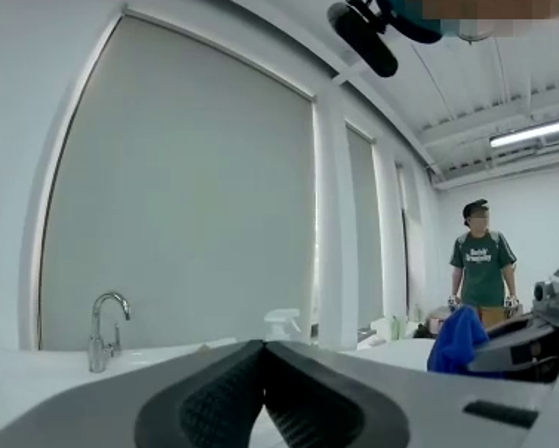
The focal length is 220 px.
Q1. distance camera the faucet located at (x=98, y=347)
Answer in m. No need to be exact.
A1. about 0.5 m

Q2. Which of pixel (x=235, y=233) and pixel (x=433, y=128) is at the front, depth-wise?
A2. pixel (x=235, y=233)

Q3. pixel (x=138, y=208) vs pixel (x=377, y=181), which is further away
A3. pixel (x=377, y=181)

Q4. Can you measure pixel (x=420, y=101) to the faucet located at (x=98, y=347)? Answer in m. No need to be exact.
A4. about 3.3 m

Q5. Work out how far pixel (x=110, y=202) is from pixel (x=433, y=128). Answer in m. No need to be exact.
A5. about 3.6 m

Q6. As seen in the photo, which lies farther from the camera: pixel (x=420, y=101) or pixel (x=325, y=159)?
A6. pixel (x=420, y=101)

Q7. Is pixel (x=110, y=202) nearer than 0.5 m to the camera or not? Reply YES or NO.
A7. NO

